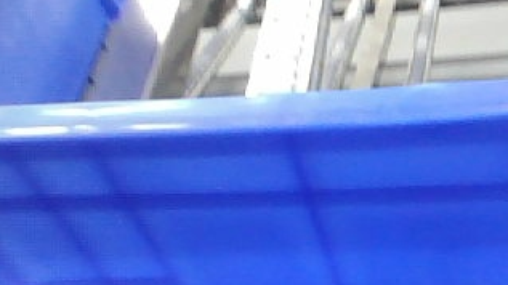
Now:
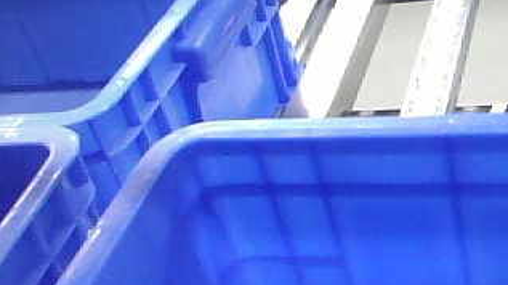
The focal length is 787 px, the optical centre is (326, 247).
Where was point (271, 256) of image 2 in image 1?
[77, 280]
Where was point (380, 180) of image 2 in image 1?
[203, 188]
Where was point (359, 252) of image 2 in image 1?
[194, 271]
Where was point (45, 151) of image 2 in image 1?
out of view
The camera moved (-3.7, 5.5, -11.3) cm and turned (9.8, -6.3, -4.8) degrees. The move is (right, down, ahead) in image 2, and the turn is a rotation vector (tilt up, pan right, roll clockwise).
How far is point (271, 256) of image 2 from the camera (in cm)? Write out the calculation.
Match in image 1: (77, 280)
Lens distortion: small
Corrected for the turn = (77, 280) rotated by (-9.8, 6.3, 4.8) degrees = (158, 397)
Disparity in y = 397 − 256 = 141 px
Pixels from centre = 397 − 247 = 150 px
Depth = (focal length × move down − pixels from centre × move ahead) ÷ disparity = (787 × 5.5 − 150 × (-11.3)) ÷ 141 = (4328.5 − (-1695)) ÷ 141 = 6023.5 ÷ 141 = 42.7 cm
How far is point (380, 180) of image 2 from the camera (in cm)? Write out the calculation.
Match in image 1: (203, 188)
Lens distortion: small
Corrected for the turn = (203, 188) rotated by (-9.8, 6.3, 4.8) degrees = (290, 316)
Disparity in y = 316 − 180 = 136 px
Pixels from centre = 316 − 247 = 69 px
Depth = (focal length × move down − pixels from centre × move ahead) ÷ disparity = (787 × 5.5 − 69 × (-11.3)) ÷ 136 = (4328.5 − (-779.7)) ÷ 136 = 5108.2 ÷ 136 = 37.6 cm
